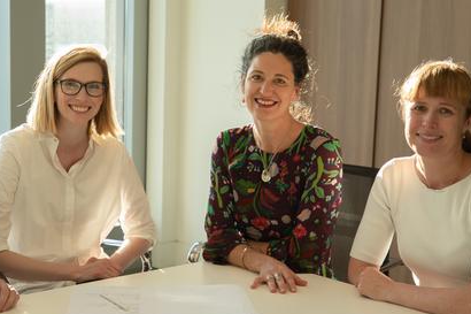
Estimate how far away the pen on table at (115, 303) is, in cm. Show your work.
Endpoints: (100, 294), (127, 311)
Physical span ≈ 8.0 cm
Span in the image = √((127 - 100)² + (311 - 294)²) = 32 px
Focal length ≈ 780 px
Distance = focal length × physical span / span in the image = 780 × 8.0 / 32 = 195.0 cm
